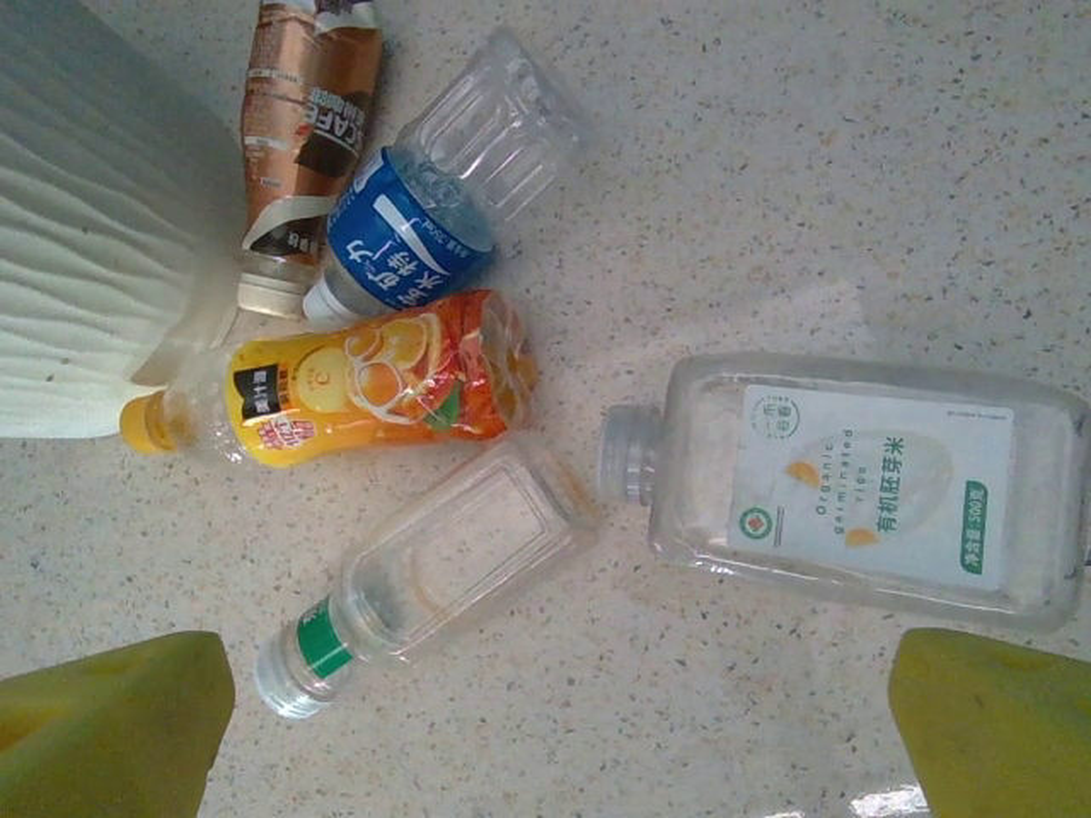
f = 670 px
Width across the orange bottle, please.

5.2 centimetres

